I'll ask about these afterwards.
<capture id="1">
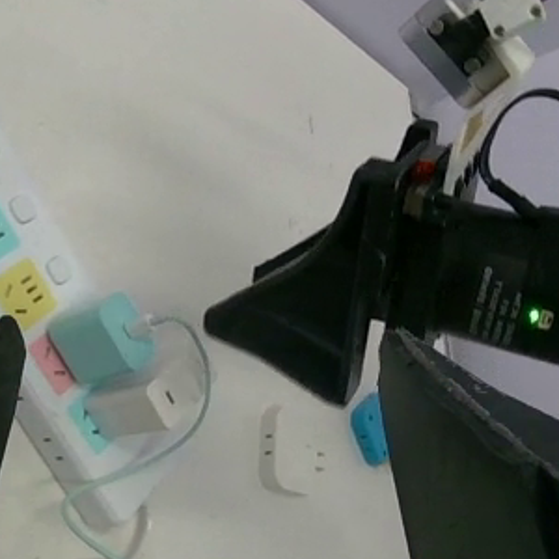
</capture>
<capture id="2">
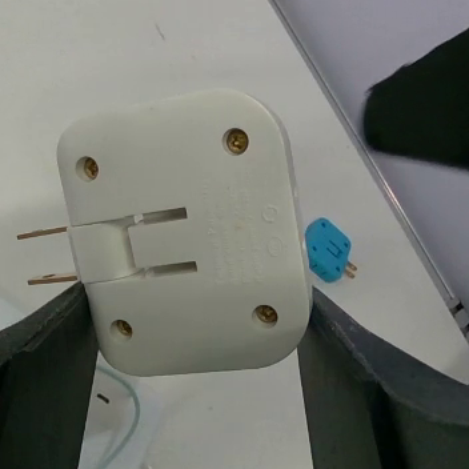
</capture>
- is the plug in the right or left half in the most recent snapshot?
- right
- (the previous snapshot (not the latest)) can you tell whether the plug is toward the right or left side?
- left
